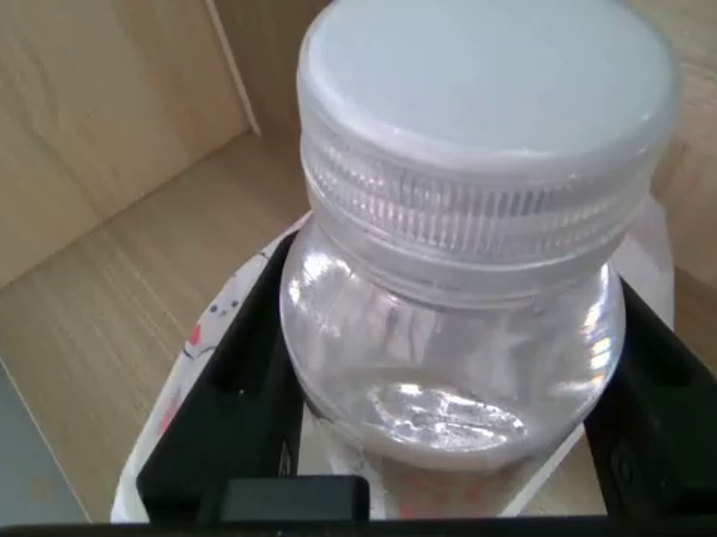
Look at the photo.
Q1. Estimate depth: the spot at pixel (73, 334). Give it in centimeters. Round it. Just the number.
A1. 43

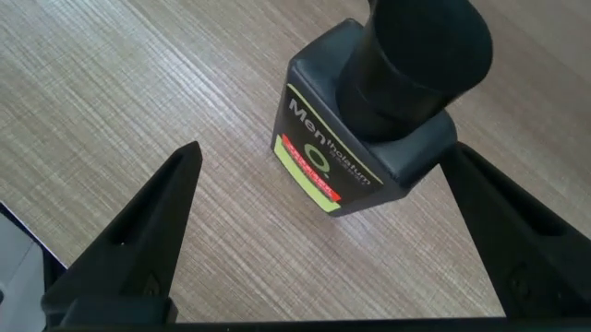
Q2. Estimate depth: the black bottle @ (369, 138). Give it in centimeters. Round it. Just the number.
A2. 10

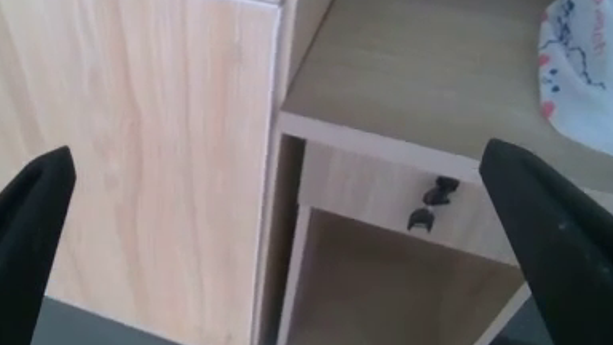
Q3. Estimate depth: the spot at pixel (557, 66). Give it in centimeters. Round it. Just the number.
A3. 56

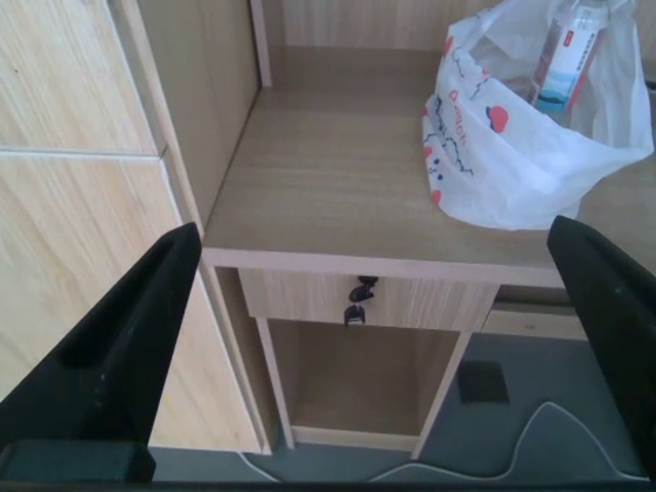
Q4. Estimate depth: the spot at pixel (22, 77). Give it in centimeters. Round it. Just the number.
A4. 33

